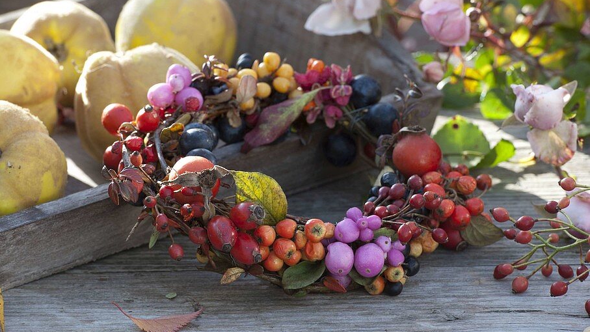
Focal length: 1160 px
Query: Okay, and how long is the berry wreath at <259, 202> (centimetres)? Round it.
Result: 23 centimetres.
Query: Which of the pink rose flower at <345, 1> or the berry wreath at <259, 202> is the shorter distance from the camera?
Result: The berry wreath.
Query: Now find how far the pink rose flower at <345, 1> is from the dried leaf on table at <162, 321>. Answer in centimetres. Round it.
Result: 31 centimetres.
